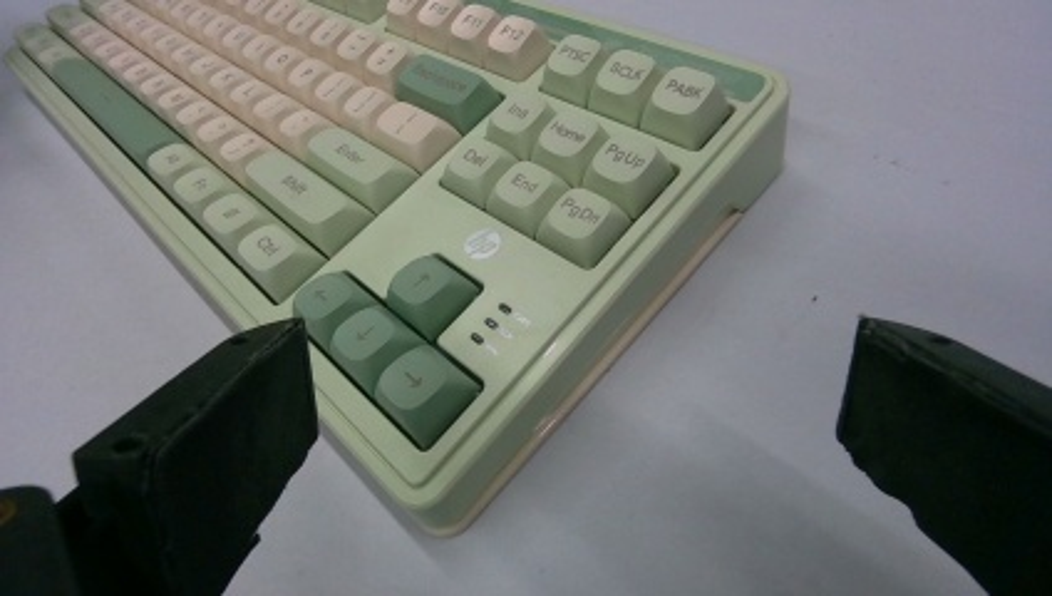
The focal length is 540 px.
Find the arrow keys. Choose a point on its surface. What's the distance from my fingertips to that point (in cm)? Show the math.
Where the fingertips would meet: at (567, 329), depth ≈ 11.2 cm
Arrow keys: at (385, 338), depth ≈ 12.6 cm
Ahead = object depth - fingertip depth = 12.6 - 11.2 = 1.4 cm
Right of the fingertips ≈ -4.1 cm
Down from the fingertips ≈ 0.3 cm
Total distance = √(ahead² + right² + down²) = √(1.4² + (-4.1)² + 0.3²) = 4.3 cm
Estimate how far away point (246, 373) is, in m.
0.073
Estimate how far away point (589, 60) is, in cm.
15.8
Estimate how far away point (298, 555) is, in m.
0.129
